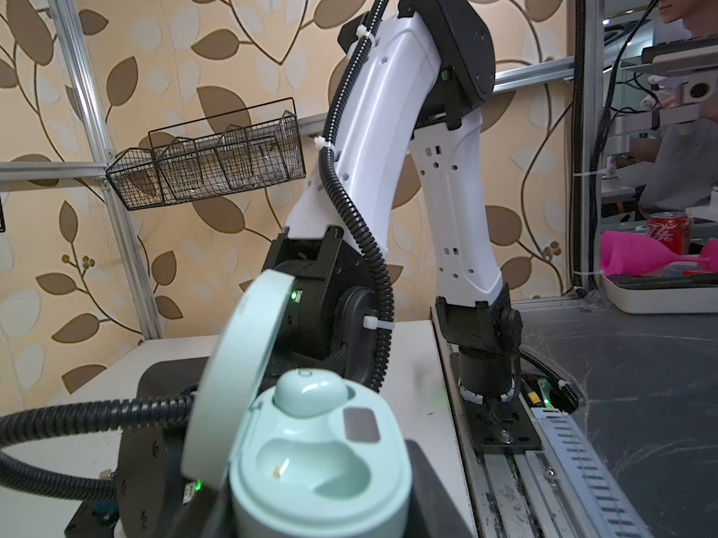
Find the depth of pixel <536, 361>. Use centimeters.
approx. 54.6 cm
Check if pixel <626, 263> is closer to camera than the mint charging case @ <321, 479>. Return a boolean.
false
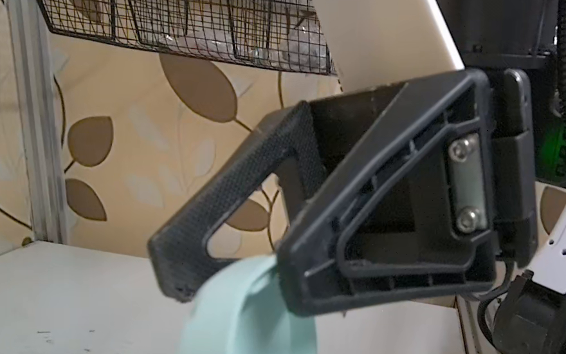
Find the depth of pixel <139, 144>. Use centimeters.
approx. 83.2 cm
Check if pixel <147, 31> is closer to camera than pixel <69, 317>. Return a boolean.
false
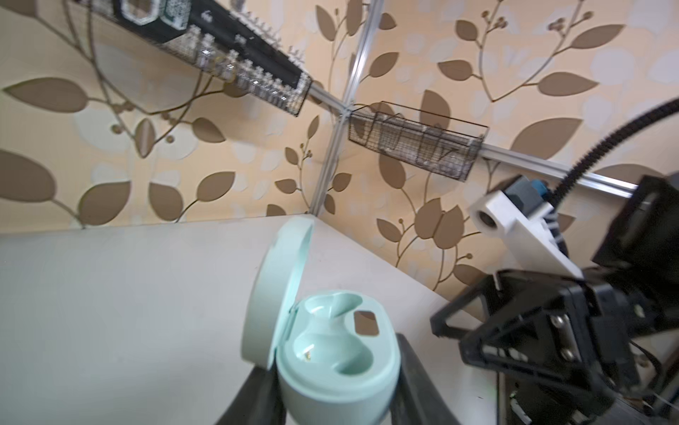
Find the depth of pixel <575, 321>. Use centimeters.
approx. 15.8 cm
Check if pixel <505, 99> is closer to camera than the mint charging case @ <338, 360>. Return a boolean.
false
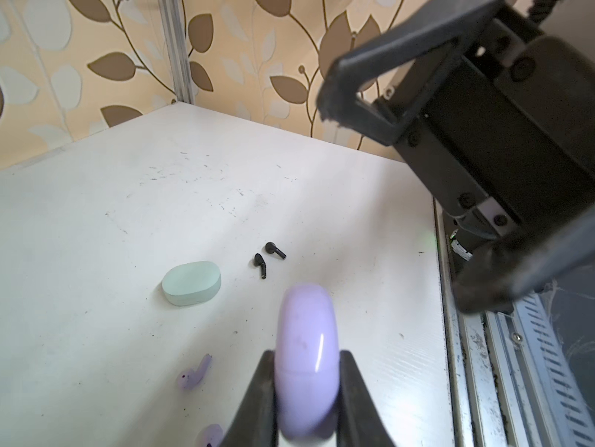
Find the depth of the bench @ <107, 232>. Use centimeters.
approx. 35.0 cm
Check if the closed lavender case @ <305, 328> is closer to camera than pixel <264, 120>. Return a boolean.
true
